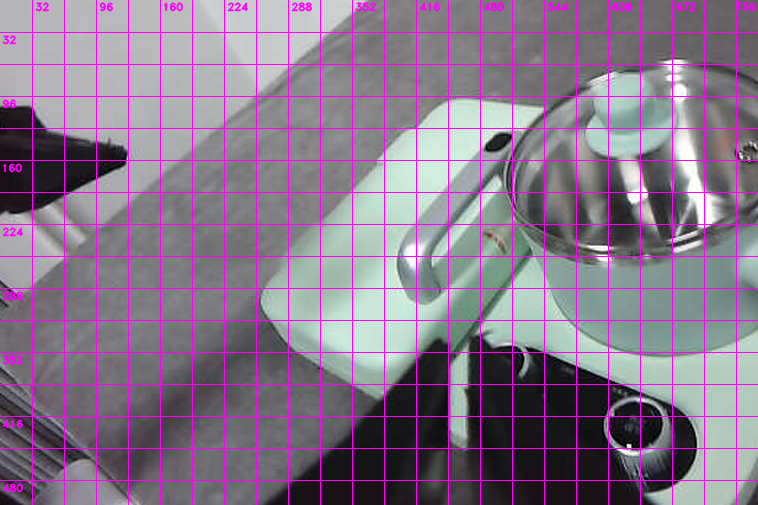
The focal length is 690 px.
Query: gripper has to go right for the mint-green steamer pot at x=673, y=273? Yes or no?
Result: Yes.
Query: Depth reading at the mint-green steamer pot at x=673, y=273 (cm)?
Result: That's 34.1 centimeters.
